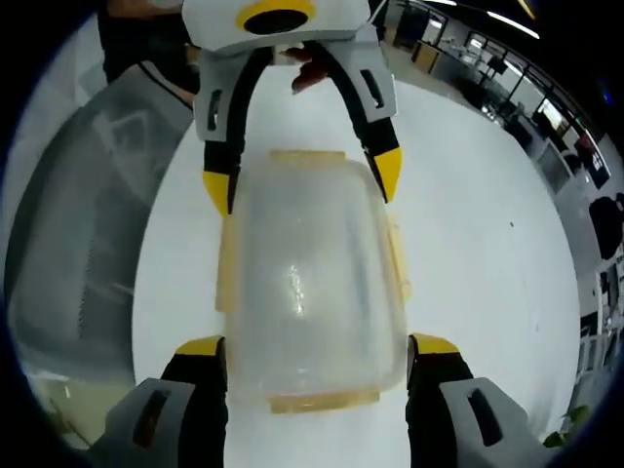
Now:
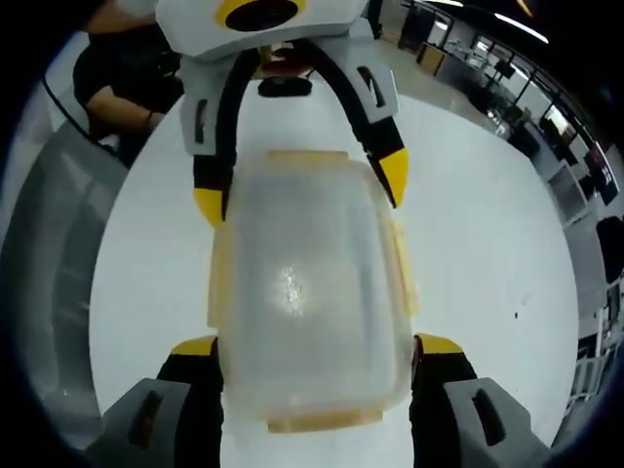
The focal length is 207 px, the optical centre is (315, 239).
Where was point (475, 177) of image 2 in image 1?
[465, 137]
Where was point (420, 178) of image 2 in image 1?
[426, 130]
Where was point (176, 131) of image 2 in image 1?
hidden
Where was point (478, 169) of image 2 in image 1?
[467, 133]
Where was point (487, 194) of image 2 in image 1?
[475, 148]
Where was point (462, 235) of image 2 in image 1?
[460, 164]
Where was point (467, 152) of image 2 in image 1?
[458, 122]
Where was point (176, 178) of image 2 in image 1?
[255, 115]
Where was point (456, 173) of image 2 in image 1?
[451, 132]
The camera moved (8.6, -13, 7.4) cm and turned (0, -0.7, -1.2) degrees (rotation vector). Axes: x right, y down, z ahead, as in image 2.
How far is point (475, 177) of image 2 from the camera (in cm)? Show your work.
Match in image 1: (465, 137)
Lens distortion: too large to triangulate
Estimated depth: about 28.1 cm
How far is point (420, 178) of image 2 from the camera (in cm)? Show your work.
Match in image 1: (426, 130)
Lens distortion: too large to triangulate
Estimated depth: about 25.2 cm
